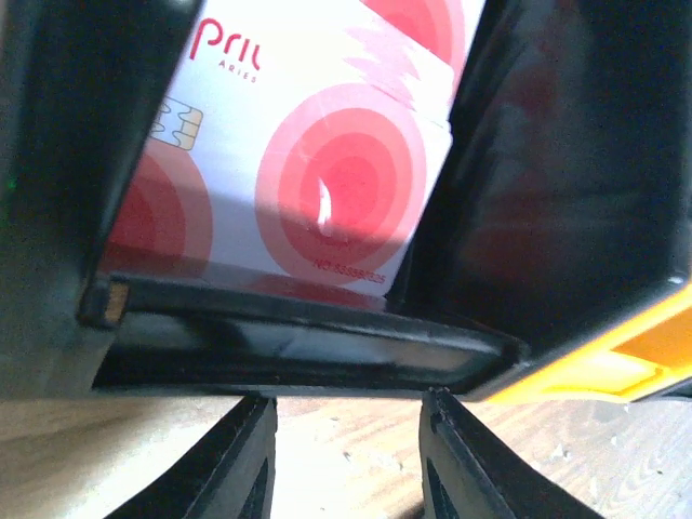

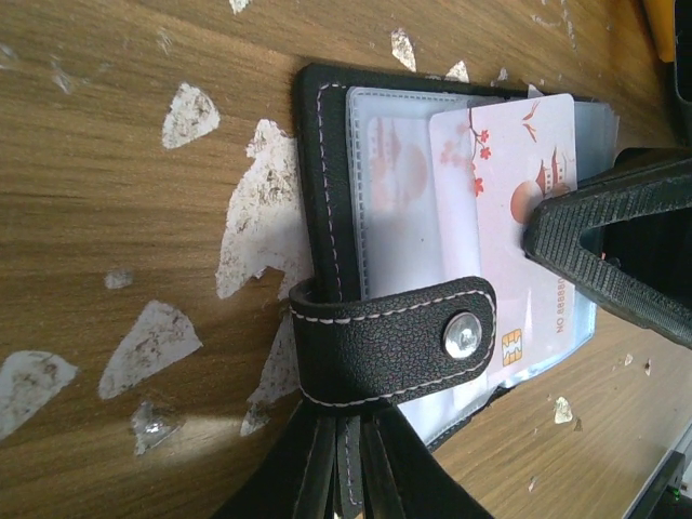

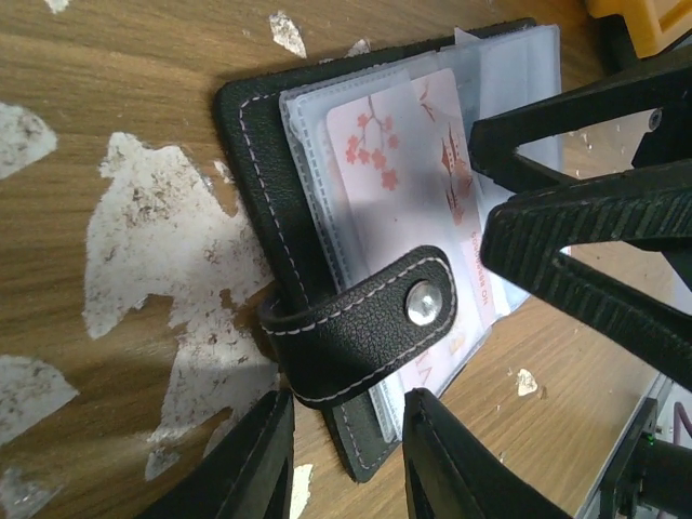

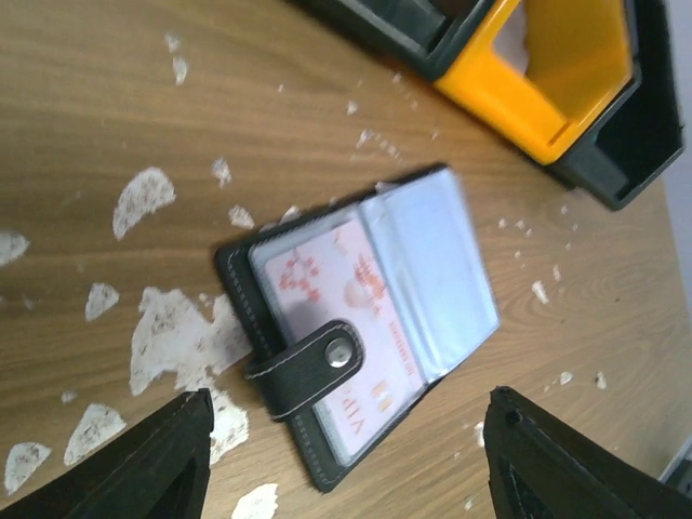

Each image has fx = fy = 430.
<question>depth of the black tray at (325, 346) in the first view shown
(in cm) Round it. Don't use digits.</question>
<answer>Eight centimetres.</answer>
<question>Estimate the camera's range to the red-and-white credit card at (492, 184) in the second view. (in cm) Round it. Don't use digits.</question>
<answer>Twelve centimetres.</answer>
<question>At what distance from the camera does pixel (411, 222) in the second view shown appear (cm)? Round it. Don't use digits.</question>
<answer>Ten centimetres.</answer>
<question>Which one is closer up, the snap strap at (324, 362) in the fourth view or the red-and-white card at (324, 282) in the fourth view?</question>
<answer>The snap strap.</answer>
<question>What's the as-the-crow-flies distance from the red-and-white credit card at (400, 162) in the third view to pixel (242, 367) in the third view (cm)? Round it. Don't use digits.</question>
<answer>Six centimetres.</answer>
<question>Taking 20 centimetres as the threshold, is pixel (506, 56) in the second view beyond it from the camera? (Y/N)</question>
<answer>N.</answer>
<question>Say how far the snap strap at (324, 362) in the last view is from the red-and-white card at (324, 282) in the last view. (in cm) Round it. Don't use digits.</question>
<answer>Four centimetres.</answer>
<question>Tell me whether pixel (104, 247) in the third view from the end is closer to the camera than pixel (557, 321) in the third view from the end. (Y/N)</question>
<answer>Y.</answer>
